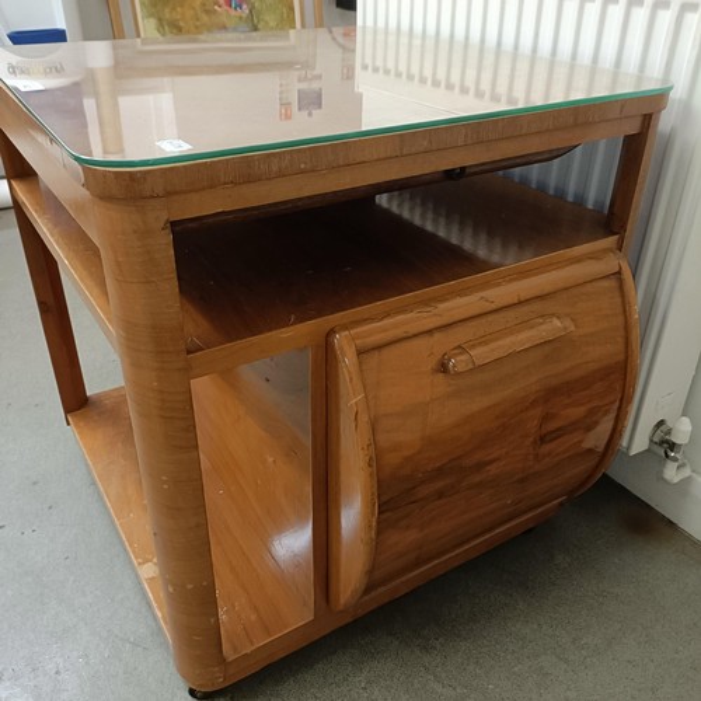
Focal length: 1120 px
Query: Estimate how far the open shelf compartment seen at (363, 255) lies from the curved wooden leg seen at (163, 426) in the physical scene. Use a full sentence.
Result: The open shelf compartment seen at (363, 255) lies at a distance from the curved wooden leg seen at (163, 426) of about 29.0 centimetres.
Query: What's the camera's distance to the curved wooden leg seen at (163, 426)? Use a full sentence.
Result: Looking through the camera, the curved wooden leg seen at (163, 426) is about 100.0 centimetres away.
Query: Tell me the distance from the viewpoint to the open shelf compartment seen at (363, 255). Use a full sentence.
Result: From the lens, the open shelf compartment seen at (363, 255) is about 115.4 centimetres away.
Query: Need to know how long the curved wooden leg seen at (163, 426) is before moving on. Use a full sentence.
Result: The maximum extent of the curved wooden leg seen at (163, 426) is roughly 43.6 centimetres.
